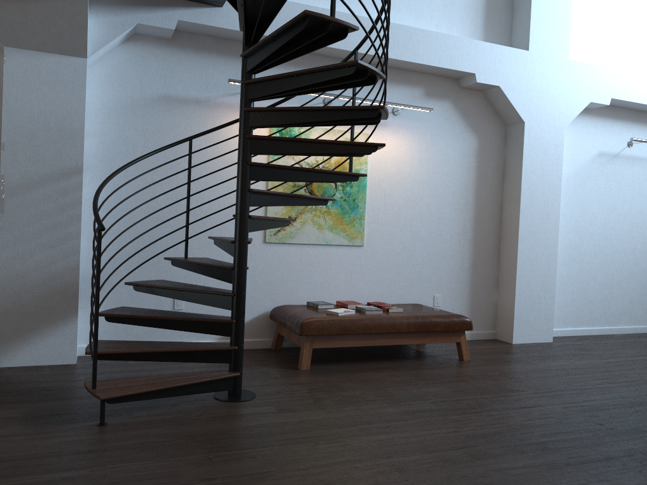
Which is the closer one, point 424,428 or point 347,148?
point 424,428

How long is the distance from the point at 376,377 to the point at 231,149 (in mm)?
2535

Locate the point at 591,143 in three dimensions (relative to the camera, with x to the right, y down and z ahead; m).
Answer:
(3.44, -1.28, 7.19)

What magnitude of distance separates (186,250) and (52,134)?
4.67 ft

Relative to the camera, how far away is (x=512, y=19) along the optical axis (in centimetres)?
663

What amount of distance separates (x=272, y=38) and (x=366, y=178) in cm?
268

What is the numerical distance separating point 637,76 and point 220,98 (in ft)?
17.2

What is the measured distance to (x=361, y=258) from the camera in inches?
236

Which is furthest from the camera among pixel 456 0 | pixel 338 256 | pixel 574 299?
pixel 574 299

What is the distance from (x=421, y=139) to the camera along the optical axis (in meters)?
6.22

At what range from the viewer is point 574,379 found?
4929mm

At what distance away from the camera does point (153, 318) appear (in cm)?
395

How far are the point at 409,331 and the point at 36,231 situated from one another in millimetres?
3318

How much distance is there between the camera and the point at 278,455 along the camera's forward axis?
301 centimetres

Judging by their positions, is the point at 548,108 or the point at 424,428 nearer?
the point at 424,428

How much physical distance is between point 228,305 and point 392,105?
2.90 metres

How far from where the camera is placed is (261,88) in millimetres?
3833

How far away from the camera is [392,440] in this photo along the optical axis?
3301mm

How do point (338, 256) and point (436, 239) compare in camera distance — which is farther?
point (436, 239)

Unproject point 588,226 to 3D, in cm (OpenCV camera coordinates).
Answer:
(342, -21, 723)

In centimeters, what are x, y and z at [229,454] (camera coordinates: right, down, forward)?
(-50, 113, 299)

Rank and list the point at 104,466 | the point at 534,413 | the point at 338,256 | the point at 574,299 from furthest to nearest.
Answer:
the point at 574,299 > the point at 338,256 > the point at 534,413 > the point at 104,466

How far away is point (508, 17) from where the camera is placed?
21.7 feet
